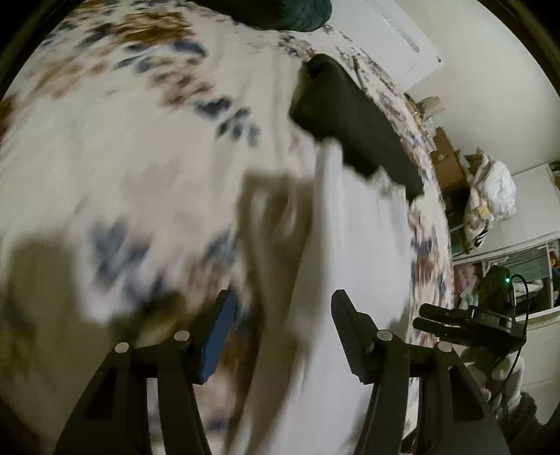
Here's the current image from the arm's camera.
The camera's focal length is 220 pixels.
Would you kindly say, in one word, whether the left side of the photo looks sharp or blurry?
Blurry
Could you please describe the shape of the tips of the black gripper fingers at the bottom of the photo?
The tips are narrow and taper to rounded ends.
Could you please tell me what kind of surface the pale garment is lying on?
It is lying on a light fabric cover with a dark floral pattern.
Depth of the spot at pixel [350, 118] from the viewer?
10.7 in
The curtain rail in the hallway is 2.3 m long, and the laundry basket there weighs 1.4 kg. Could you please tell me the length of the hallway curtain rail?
It is 2.3 m long.
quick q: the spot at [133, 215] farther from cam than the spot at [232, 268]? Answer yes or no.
no
